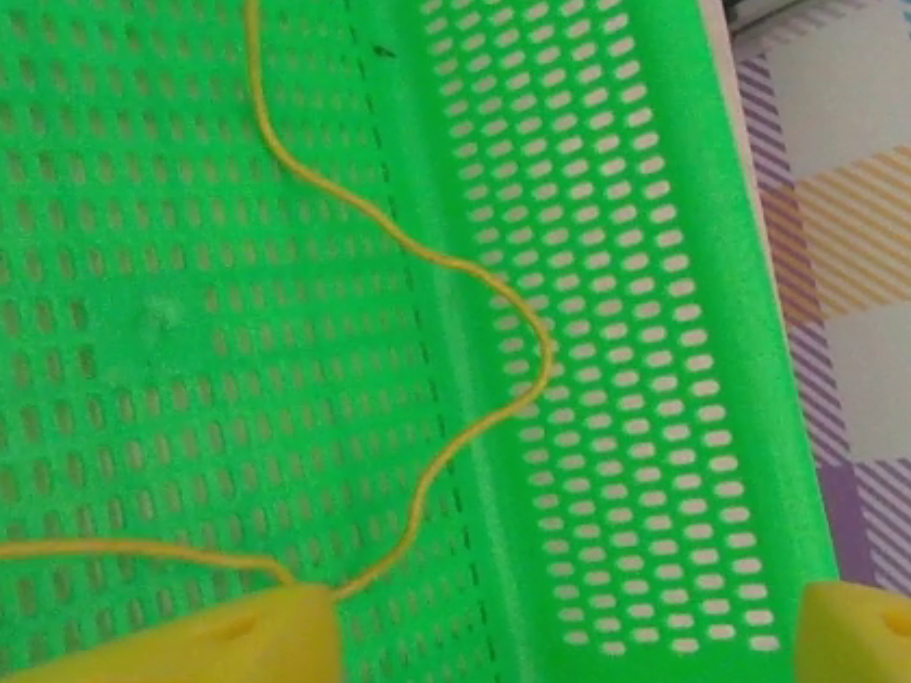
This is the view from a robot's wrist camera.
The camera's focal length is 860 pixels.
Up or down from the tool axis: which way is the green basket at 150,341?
down
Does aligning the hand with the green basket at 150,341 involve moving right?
no
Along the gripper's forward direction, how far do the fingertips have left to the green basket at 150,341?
11.6 cm
